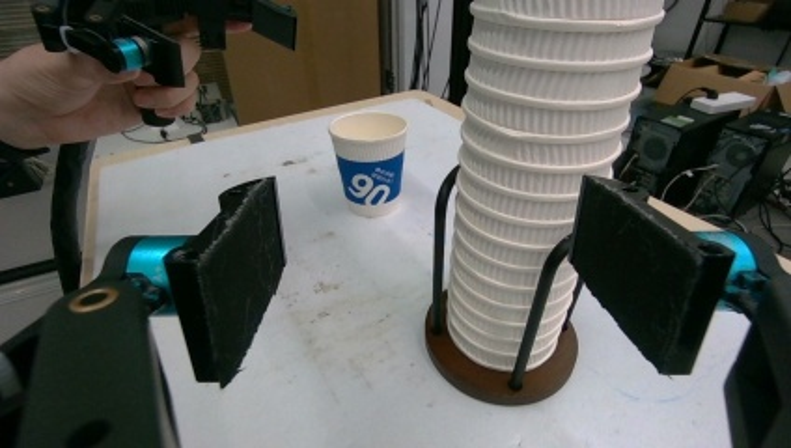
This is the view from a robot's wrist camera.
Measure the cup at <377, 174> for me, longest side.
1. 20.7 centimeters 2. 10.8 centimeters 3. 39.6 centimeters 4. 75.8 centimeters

2

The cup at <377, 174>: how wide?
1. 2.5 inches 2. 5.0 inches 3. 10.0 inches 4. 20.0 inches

1

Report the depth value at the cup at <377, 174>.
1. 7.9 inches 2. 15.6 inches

2

